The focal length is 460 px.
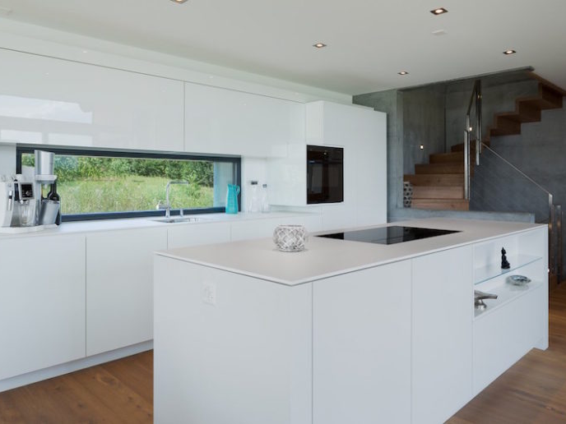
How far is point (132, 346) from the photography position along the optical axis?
10.6 ft

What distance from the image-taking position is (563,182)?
6096mm

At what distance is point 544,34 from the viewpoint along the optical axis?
10.8ft

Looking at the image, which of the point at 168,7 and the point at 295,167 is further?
the point at 295,167

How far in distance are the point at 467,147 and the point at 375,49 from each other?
2166 mm

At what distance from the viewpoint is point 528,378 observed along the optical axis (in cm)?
283

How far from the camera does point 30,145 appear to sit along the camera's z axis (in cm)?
324

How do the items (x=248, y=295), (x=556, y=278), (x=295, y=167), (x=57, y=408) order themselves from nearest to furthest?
(x=248, y=295) < (x=57, y=408) < (x=295, y=167) < (x=556, y=278)

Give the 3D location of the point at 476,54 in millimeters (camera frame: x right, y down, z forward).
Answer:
(1619, -1316, 3823)

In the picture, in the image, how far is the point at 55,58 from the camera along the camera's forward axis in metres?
2.95

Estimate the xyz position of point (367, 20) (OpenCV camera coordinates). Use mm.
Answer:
(559, -1269, 3033)

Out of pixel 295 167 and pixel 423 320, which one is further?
pixel 295 167

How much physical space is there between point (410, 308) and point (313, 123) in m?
2.95

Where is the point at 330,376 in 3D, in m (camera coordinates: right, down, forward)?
(0.16, 0.57, 1.58)

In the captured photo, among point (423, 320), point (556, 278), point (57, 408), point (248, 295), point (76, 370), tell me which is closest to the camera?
point (248, 295)

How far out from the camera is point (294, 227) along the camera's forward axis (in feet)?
6.98

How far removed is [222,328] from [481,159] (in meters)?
5.96

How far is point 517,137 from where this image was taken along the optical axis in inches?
255

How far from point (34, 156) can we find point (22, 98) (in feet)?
1.32

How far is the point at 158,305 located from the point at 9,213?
1.34m

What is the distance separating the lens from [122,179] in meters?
3.87

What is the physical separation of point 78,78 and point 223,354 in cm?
227

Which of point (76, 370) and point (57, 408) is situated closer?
point (57, 408)
